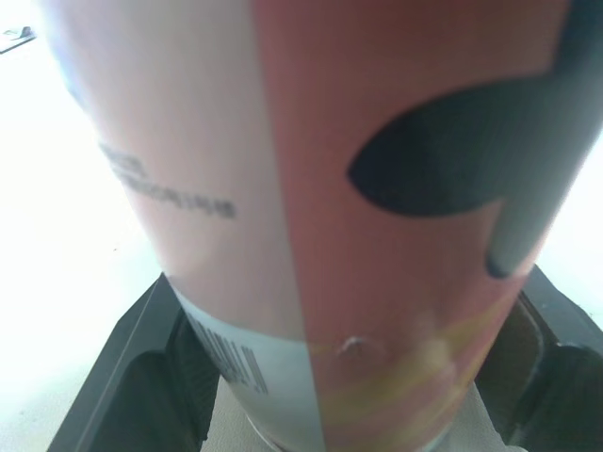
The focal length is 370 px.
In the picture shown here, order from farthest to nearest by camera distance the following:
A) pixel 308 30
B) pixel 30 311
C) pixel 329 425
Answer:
pixel 30 311
pixel 329 425
pixel 308 30

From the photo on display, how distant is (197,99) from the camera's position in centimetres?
3.8

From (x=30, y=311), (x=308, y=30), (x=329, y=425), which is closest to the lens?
(x=308, y=30)

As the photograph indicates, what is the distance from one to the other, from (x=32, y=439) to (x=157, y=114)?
0.087 metres

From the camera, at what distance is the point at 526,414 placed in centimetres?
6.2

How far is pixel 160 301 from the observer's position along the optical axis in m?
0.064

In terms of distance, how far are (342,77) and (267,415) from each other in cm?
5.6

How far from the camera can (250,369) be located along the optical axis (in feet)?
0.186

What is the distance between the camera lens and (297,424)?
6.0cm

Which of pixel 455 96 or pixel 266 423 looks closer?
pixel 455 96

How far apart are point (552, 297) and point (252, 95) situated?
2.28 inches

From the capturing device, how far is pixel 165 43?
0.036 metres

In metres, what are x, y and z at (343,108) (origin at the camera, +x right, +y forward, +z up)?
(0.004, 0.036, 0.011)

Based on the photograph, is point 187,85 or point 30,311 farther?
point 30,311

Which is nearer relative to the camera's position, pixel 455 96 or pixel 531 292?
pixel 455 96

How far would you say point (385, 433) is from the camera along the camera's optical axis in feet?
0.199

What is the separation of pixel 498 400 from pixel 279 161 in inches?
2.34

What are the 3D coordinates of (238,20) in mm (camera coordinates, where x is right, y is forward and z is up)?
(-6, 33, 18)

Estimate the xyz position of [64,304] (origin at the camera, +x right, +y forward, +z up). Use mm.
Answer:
(-73, 113, -24)

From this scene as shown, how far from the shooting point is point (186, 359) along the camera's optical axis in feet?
0.200

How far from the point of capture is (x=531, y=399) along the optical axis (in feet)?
0.199

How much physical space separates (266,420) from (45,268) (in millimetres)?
104
